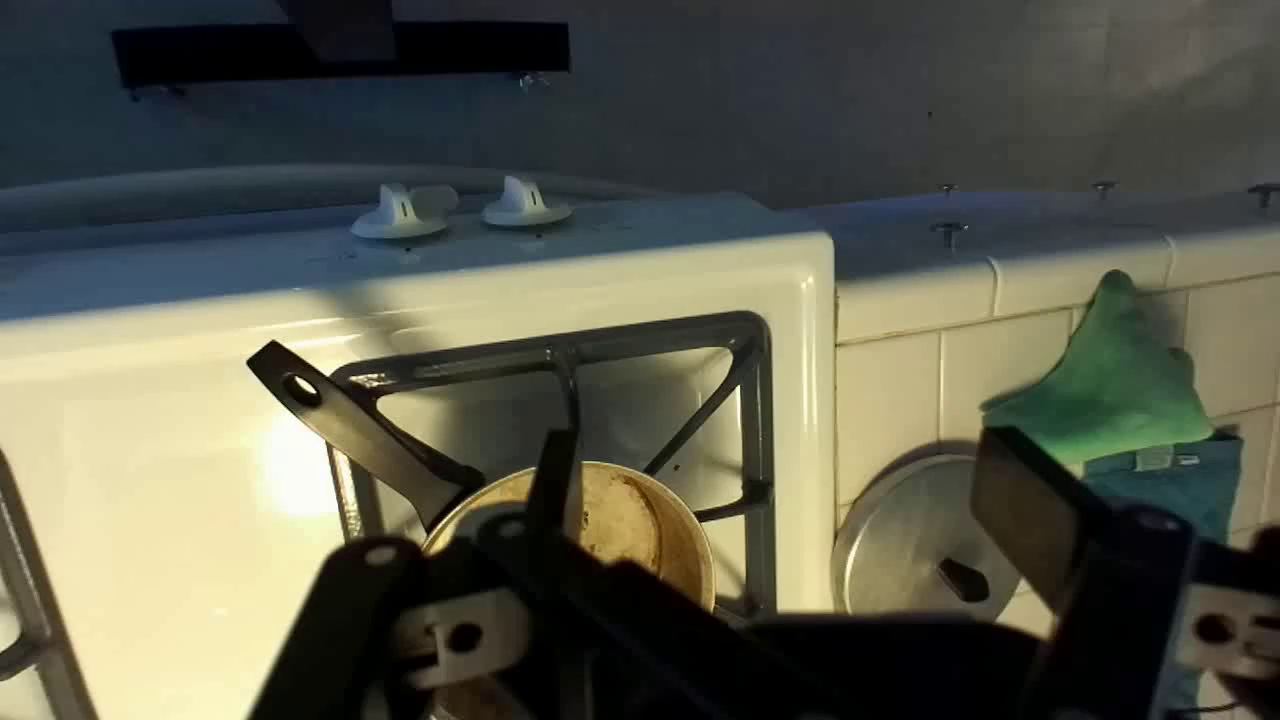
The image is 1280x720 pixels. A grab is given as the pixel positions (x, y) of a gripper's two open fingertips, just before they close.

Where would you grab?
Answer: [[341, 472], [414, 381]]

